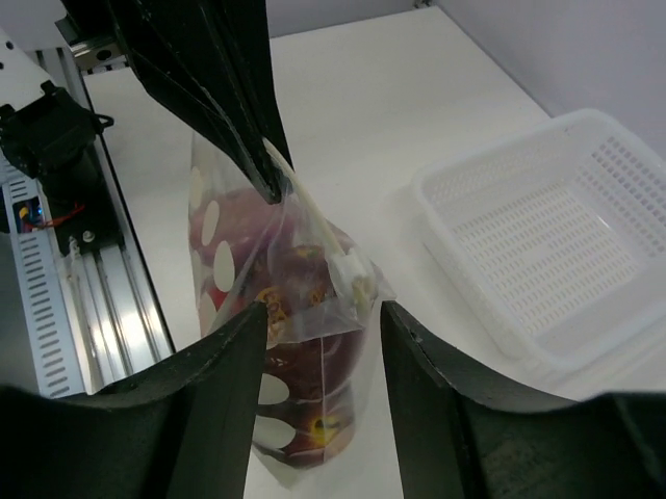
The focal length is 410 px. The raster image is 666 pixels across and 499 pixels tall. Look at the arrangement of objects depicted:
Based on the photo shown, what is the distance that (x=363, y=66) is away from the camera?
728 mm

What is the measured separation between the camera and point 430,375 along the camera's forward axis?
0.08 m

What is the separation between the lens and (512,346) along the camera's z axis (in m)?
0.45

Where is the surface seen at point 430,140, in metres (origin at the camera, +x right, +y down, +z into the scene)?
(0.156, -0.180, 0.651)

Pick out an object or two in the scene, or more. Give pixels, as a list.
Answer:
- white slider (352, 276)
- bag (302, 400)

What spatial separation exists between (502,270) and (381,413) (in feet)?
0.81

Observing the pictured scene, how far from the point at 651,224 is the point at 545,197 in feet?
0.45

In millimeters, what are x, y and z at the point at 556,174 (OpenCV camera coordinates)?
(341, -120, 617)

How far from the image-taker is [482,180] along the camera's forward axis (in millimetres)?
548

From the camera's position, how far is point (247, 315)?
122mm

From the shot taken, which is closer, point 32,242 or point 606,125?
point 32,242

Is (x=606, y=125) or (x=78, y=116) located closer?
(x=78, y=116)

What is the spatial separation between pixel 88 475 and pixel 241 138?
128 mm

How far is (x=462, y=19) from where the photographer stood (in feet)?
2.73

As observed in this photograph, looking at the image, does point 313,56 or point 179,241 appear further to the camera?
point 313,56

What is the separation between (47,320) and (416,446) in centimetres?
48.4

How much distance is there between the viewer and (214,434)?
0.266ft

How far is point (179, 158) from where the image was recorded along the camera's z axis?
57.6 centimetres
